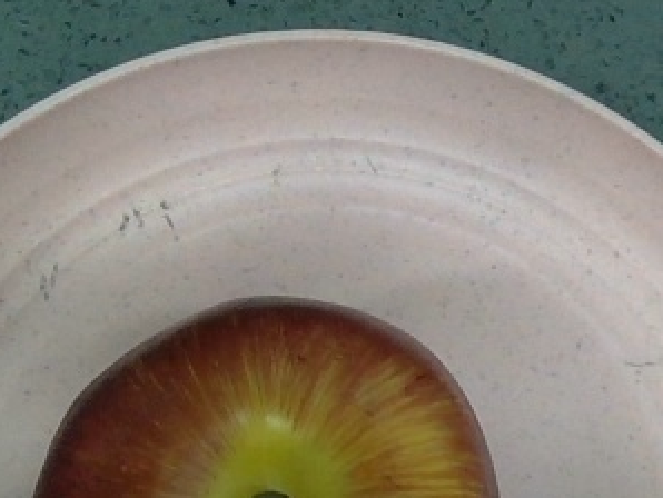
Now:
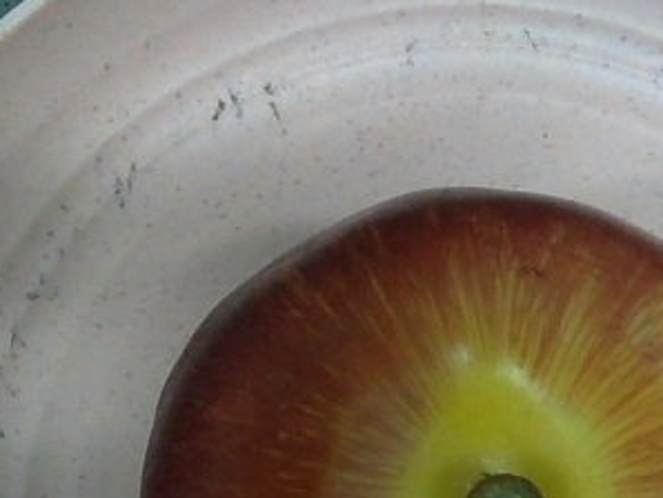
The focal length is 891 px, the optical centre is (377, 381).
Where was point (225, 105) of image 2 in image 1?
[129, 218]
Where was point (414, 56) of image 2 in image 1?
[280, 178]
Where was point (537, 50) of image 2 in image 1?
[375, 173]
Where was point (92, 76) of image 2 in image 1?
[22, 200]
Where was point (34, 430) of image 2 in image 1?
out of view
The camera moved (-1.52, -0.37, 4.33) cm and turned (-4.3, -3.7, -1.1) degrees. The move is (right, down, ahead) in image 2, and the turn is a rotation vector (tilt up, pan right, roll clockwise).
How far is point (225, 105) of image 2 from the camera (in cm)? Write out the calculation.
Match in image 1: (129, 218)
Lens distortion: small
With the camera's turn undone = (129, 218) rotated by (4.3, 3.7, 1.1) degrees = (190, 147)
Shift in y = 147 - 105 = 42 px
Pixels from centre = 147 - 381 = -234 px
Depth = (focal length * move down - pixels from centre * move ahead) / shift = (891 * (-0.37) - (-234) * 4.33) / 42 = (-329.67 - (-1013.22)) / 42 = 683.55 / 42 = 16.3 cm
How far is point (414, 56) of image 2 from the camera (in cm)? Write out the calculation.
Match in image 1: (280, 178)
Lens distortion: small
With the camera's turn undone = (280, 178) rotated by (4.3, 3.7, 1.1) degrees = (341, 106)
Shift in x = 341 - 414 = -73 px
Pixels from centre = 341 - 377 = -36 px
Depth = (focal length * move right - pixels from centre * move ahead) / shift = (891 * (-1.52) - (-36) * 4.33) / (-73) = (-1354.32 - (-155.88)) / (-73) = -1198.44 / (-73) = 16.4 cm
